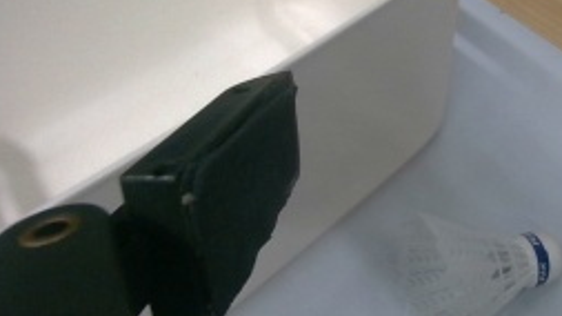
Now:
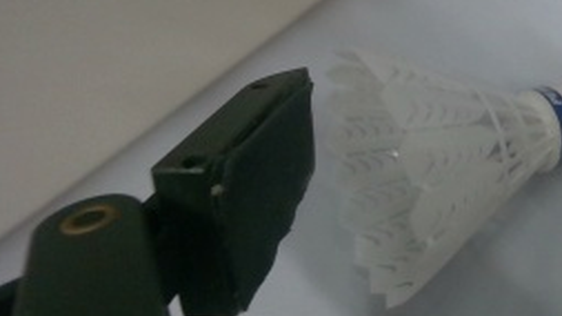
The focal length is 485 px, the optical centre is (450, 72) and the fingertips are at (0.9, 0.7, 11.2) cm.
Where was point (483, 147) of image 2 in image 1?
[488, 272]
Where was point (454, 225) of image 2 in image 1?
out of view
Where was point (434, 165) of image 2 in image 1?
[461, 282]
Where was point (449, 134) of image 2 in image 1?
[469, 263]
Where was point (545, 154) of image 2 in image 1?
[529, 277]
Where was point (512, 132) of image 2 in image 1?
[507, 263]
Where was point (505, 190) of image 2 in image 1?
[502, 300]
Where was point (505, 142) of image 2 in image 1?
[502, 269]
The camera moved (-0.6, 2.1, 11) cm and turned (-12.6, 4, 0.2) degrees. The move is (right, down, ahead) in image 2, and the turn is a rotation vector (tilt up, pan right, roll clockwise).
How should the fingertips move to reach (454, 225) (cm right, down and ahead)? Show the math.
Match in image 1: out of view, so can't triangulate
Depth ≈ 12.0 cm
Right of the camera = (x - centre x) · depth / focal length = (454 - 450) · 12.0 / 485 = 0.1 cm
Down from the camera = (y - centre y) · depth / focal length = (225 - 72) · 12.0 / 485 = 3.8 cm
From the fingertips = (right, down, depth) - fingertips = (0.1, 3.8, 12.0) - (0.9, 0.7, 11.2) = (-0.8, 3.1, 0.8) cm
Would closing now pinch that exact spot? no
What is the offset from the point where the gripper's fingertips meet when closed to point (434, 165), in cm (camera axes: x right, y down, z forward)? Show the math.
Match in image 1: (461, 282)
Lens distortion: small
Corrected for the turn = (461, 282) rotated by (12.6, -4, -0.2) degrees = (428, 165)
Parallax in x = 428 - 434 = -6 px, too small to triangulate
Depth ≈ 11.9 cm
Right of the camera = (x - centre x) · depth / focal length = (434 - 450) · 11.9 / 485 = -0.4 cm
Down from the camera = (y - centre y) · depth / focal length = (165 - 72) · 11.9 / 485 = 2.3 cm
From the fingertips = (right, down, depth) - fingertips = (-0.4, 2.3, 11.9) - (0.9, 0.7, 11.2) = (-1.3, 1.6, 0.7) cm
Would closing now pinch that exact spot? maybe
